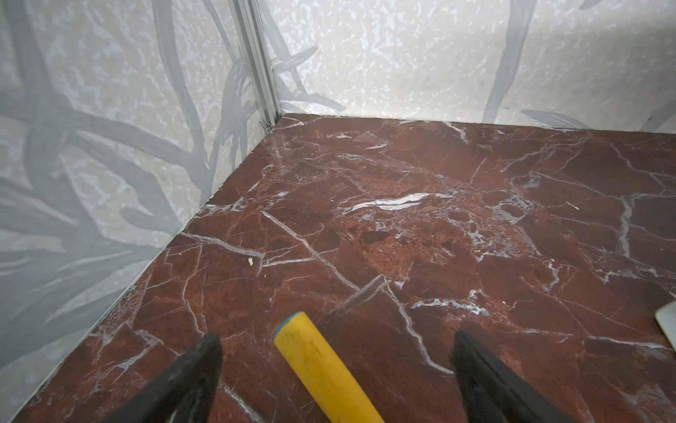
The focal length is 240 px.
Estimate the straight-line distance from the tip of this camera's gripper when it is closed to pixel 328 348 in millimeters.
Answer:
60

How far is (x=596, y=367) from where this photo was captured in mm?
150

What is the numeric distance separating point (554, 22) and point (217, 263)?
48.0 cm

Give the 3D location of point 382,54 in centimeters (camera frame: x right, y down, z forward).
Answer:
(7.2, -23.0, 37.4)

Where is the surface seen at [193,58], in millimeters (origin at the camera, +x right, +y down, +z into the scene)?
(-193, -191, 319)

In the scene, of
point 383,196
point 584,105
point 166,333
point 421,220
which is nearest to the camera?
point 166,333

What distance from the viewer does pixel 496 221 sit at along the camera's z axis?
23.3 centimetres

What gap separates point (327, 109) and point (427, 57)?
0.188 m

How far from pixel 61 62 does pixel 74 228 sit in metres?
0.138

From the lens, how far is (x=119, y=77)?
24.5cm

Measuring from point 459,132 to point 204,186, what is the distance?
39.0cm

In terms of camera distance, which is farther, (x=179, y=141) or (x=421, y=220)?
(x=179, y=141)

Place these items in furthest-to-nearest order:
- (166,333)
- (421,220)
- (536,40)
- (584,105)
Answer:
(584,105) → (536,40) → (421,220) → (166,333)

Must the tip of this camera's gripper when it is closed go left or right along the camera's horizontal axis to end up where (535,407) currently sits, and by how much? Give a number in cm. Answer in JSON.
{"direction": "right", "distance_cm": 5.0}

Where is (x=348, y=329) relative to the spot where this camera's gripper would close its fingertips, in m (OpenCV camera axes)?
(0.010, 0.032, 0.084)

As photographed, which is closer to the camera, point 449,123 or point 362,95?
point 449,123

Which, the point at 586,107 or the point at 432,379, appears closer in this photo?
the point at 432,379

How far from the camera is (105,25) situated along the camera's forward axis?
0.229 metres

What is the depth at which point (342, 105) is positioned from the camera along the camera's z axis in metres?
0.445

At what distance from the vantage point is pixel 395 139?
35.0 centimetres

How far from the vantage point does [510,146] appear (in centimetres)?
31.4

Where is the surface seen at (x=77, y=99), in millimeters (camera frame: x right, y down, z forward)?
(-239, -95, 217)

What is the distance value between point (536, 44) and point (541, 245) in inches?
10.75

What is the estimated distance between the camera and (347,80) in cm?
41.4

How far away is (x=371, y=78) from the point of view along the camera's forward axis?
401 millimetres

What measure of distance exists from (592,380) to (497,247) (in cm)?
9.6

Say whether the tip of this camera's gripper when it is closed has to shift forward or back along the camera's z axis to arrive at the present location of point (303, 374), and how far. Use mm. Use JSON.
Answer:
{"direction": "forward", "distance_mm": 46}
